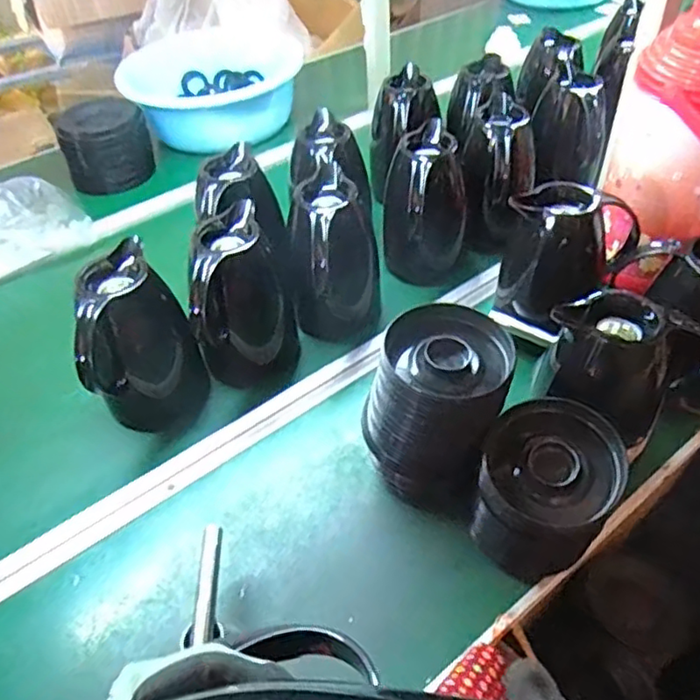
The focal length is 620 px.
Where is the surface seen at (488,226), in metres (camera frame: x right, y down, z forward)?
(0.211, -0.188, 0.935)

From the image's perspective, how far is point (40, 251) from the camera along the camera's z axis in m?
1.046

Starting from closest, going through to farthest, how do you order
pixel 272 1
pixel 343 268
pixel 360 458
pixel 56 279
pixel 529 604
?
pixel 529 604 < pixel 360 458 < pixel 343 268 < pixel 56 279 < pixel 272 1

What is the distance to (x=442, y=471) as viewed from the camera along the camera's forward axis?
638 mm

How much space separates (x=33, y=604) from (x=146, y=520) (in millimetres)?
129

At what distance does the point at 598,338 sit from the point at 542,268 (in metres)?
0.189

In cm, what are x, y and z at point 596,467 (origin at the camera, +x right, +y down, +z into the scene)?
(22.1, 10.5, 55.5)

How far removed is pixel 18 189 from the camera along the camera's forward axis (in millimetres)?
1092

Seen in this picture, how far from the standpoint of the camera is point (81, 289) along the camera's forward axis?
26.37 inches

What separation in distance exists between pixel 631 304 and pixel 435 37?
827 millimetres

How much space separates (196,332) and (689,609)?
2.125 ft

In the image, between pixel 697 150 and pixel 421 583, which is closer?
pixel 421 583

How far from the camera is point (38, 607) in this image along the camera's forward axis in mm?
628

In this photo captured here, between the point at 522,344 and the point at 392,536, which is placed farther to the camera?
the point at 522,344

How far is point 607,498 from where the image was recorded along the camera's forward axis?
54.9 cm

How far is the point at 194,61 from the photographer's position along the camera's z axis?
4.628 feet

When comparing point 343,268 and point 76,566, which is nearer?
point 76,566

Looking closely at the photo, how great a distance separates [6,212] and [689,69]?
3.464 ft

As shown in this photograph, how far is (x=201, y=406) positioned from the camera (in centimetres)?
79.9

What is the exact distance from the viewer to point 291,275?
802mm

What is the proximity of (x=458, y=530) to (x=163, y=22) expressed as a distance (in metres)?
1.872

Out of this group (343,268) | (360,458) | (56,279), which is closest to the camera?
(360,458)

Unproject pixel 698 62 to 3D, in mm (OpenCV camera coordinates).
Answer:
(404, -333, 706)
